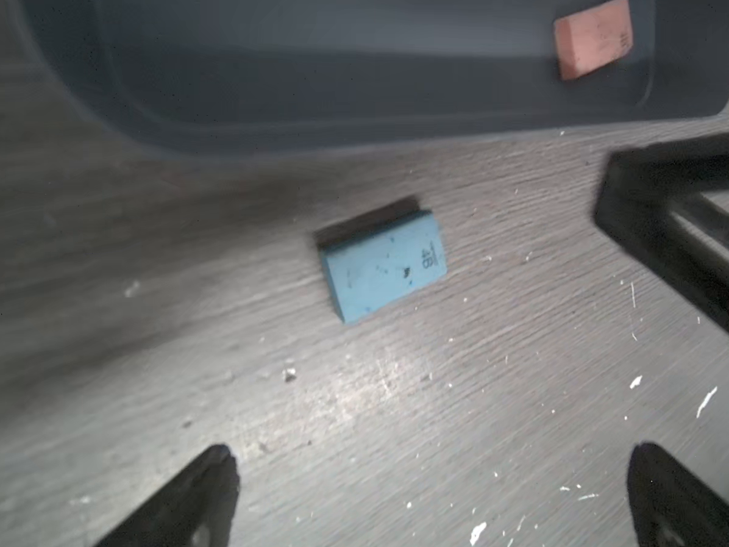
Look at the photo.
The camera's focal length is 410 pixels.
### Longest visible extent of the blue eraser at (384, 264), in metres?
0.045

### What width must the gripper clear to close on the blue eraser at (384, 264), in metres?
0.025

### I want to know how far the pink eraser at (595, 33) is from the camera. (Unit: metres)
0.186

